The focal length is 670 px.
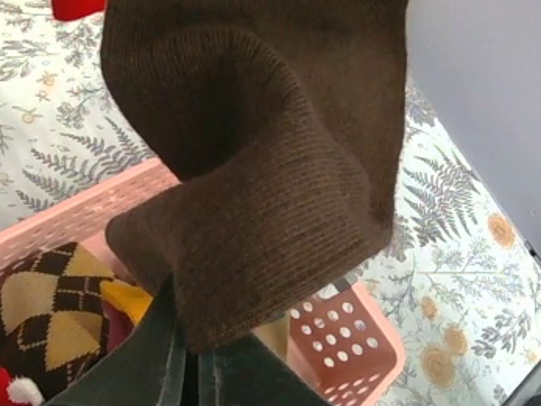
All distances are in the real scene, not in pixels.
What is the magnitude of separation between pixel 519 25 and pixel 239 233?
75.3 cm

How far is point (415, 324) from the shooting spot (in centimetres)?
62.0

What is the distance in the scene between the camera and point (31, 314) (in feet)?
1.214

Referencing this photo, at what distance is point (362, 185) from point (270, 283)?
0.031 meters

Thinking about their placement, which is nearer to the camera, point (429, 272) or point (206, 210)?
point (206, 210)

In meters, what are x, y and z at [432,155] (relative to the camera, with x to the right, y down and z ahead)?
(0.176, -0.052, 0.756)

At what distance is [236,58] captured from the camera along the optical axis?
13.2 cm

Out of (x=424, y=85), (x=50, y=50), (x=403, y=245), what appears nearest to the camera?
(x=50, y=50)

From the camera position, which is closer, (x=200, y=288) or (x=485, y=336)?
(x=200, y=288)

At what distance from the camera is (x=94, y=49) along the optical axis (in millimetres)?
552

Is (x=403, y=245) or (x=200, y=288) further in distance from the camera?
(x=403, y=245)

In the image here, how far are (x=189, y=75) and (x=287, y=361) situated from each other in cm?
39.5

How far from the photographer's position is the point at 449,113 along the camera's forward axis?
2.780ft

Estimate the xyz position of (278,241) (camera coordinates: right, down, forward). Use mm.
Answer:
(1, 6, 108)

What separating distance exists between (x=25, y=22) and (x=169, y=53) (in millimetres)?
439

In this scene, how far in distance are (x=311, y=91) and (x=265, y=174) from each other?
1.47 inches

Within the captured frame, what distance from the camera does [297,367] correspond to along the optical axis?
1.666 feet

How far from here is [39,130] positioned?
48.6 centimetres

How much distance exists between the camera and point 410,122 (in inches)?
29.94

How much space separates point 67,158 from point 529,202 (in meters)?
0.577

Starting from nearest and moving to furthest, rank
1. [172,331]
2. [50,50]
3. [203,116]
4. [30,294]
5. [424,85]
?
[172,331] → [203,116] → [30,294] → [50,50] → [424,85]

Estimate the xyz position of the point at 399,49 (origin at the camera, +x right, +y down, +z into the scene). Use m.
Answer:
(0.031, -0.038, 0.168)

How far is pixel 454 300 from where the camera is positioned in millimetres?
667
